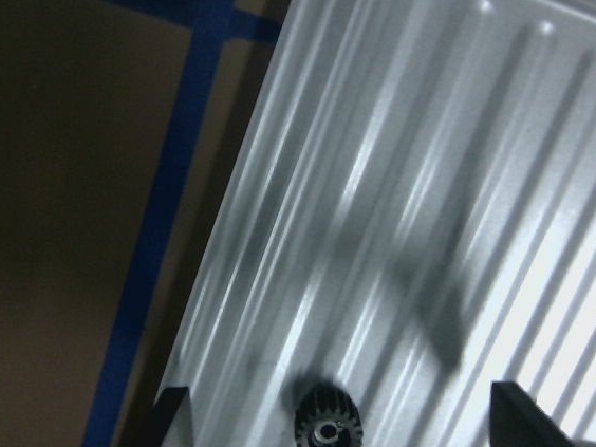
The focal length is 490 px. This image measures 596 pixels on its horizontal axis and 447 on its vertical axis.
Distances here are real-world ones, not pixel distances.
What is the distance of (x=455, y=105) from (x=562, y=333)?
8.3cm

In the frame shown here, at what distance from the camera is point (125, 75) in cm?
15.2

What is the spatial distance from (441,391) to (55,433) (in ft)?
0.450

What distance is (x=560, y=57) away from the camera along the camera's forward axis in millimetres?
145

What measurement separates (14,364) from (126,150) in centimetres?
8.7

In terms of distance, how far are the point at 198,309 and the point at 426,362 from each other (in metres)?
0.078

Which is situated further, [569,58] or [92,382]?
[92,382]

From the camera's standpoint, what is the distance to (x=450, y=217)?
0.509 feet

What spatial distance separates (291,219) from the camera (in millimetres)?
156

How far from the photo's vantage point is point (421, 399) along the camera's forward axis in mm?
167

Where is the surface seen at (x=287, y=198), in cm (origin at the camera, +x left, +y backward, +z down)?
(0.3, -15.4, -0.8)

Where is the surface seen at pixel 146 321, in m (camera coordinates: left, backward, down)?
(0.051, -0.167, 0.033)

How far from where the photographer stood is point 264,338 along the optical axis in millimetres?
164

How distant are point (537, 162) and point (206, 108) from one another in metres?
0.104

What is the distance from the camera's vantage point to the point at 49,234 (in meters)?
0.163

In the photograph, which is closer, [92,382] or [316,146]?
[316,146]

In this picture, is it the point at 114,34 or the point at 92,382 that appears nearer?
the point at 114,34

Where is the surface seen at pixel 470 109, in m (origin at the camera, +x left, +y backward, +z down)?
(-0.052, -0.148, -0.035)

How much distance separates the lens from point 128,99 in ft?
0.504

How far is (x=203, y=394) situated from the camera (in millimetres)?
167

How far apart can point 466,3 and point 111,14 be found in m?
0.106
